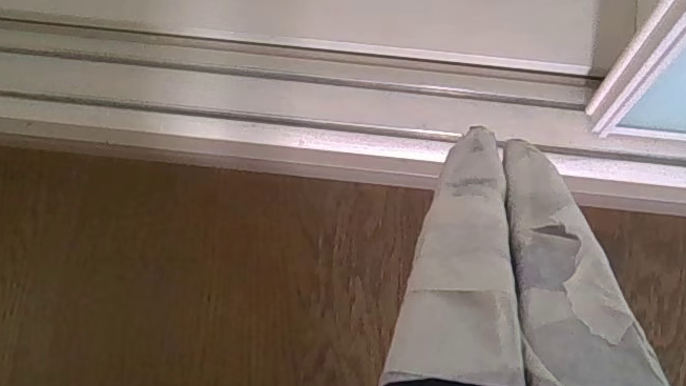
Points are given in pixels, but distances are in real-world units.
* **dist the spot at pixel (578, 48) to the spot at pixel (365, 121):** 7 in
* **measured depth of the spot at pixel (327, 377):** 24 in
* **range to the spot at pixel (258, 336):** 24 in
